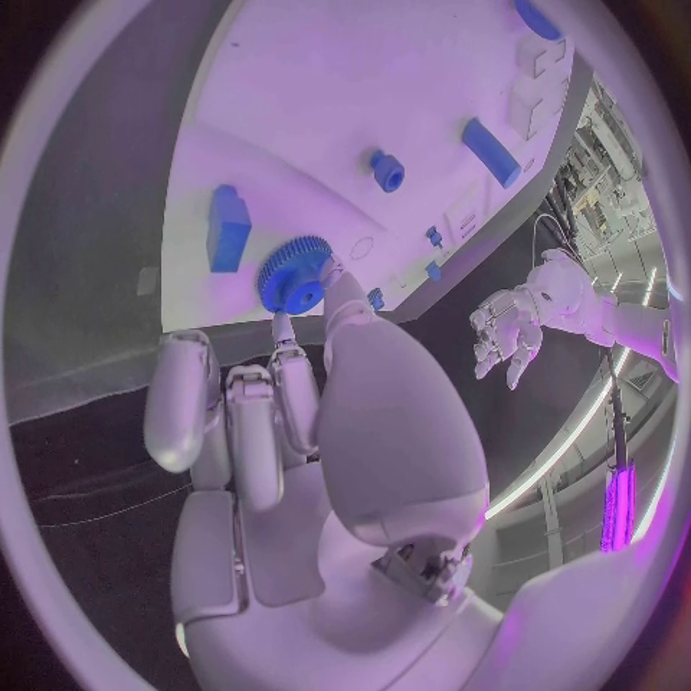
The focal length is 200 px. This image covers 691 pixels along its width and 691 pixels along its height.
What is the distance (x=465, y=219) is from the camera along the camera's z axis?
0.626 feet

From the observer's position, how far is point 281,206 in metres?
0.09

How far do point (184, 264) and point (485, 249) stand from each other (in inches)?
24.46

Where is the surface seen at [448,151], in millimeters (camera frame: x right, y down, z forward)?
(69, -97, 88)

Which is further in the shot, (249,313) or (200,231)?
(249,313)

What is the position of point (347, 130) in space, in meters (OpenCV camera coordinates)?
(0.004, -0.071, 0.062)

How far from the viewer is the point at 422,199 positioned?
0.13m

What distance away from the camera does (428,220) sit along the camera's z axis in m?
0.17

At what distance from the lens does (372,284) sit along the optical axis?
9.20 inches

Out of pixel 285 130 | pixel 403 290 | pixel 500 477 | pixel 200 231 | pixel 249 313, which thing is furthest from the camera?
pixel 500 477

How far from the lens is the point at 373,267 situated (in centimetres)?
20.0

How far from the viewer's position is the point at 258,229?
92 mm

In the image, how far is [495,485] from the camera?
0.85m

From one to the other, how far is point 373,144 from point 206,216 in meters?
0.08

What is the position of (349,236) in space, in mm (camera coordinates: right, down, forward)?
(8, -65, 138)

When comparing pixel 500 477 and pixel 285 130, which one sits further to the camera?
pixel 500 477

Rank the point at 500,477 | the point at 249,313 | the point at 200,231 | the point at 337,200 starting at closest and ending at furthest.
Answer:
the point at 200,231 → the point at 337,200 → the point at 249,313 → the point at 500,477

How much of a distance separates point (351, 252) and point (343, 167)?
8.3cm

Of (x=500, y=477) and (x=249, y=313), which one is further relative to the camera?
(x=500, y=477)

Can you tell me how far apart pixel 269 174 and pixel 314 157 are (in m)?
0.02

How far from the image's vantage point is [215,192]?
6.2cm

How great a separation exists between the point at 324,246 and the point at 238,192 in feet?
0.21
